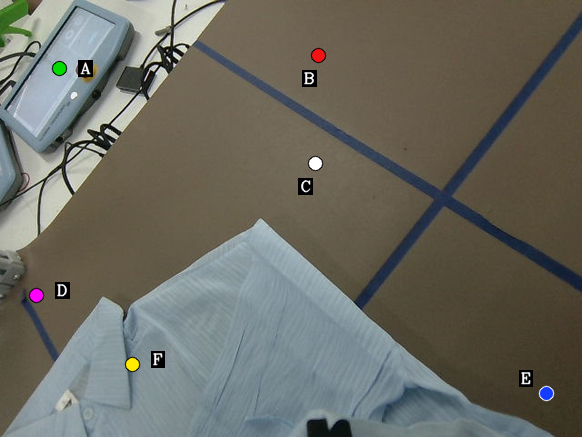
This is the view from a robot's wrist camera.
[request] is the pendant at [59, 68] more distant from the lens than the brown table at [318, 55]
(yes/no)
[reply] yes
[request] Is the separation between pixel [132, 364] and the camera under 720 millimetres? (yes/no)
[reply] yes
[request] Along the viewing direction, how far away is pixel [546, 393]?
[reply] Depth: 296 millimetres.
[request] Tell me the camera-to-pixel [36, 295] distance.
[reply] Depth: 539 millimetres.
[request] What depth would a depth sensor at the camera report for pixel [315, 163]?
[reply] Its depth is about 435 millimetres.
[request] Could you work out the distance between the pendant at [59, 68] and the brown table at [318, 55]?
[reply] About 608 millimetres, straight-line.
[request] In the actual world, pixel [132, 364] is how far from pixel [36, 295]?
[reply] About 192 millimetres.
